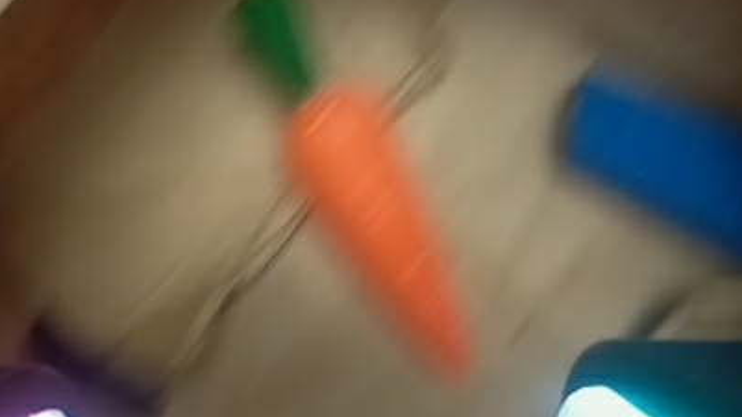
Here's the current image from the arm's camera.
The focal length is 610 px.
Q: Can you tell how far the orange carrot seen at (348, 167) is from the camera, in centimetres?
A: 16.1
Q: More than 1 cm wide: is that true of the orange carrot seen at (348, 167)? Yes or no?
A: Yes
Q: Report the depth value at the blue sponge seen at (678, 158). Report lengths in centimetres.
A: 16.6
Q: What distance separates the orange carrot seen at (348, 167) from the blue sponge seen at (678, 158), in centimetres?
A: 9.3
